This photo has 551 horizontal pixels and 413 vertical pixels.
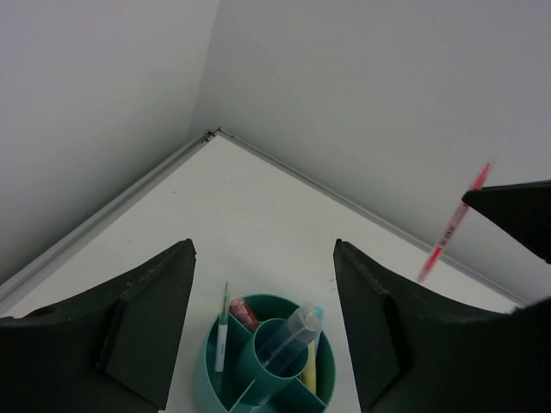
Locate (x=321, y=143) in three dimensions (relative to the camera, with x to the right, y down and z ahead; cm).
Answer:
(9.7, -14.4, 76.1)

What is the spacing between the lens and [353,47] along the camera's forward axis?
63.2 centimetres

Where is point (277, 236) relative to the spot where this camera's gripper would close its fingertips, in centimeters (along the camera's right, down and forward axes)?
(0.5, 3.4, 45.7)

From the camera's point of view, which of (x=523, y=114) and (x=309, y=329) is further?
(x=523, y=114)

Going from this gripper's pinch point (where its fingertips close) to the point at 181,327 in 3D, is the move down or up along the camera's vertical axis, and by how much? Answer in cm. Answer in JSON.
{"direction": "down", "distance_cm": 2.9}

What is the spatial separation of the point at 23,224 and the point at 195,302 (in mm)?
271

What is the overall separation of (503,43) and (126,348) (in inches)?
27.34

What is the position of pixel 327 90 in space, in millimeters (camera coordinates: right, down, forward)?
(101, -239, 692)

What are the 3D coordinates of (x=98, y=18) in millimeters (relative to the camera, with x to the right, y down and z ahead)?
(-225, -236, 417)

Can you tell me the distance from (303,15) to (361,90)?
0.585 ft

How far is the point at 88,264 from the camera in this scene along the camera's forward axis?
44.6 cm

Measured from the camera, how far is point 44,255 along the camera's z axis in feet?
1.522

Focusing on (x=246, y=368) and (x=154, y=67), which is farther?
(x=154, y=67)

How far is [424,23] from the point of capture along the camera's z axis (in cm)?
57.3

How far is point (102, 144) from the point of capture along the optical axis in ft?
1.800

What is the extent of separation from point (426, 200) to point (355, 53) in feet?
1.153

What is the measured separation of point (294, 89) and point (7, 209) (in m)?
0.540

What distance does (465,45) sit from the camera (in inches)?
22.48

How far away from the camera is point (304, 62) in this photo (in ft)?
2.218

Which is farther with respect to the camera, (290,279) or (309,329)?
(290,279)

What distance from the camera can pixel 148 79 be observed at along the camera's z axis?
577 millimetres

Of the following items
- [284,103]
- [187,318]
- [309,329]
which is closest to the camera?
[309,329]

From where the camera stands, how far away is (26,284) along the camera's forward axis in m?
0.417

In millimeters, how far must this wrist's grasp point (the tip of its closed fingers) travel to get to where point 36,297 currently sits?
385

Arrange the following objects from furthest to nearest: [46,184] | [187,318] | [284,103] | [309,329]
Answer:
1. [284,103]
2. [46,184]
3. [187,318]
4. [309,329]

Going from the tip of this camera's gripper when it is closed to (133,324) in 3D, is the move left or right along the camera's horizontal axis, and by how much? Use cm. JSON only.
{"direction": "left", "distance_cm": 3.2}

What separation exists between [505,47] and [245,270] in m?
0.564
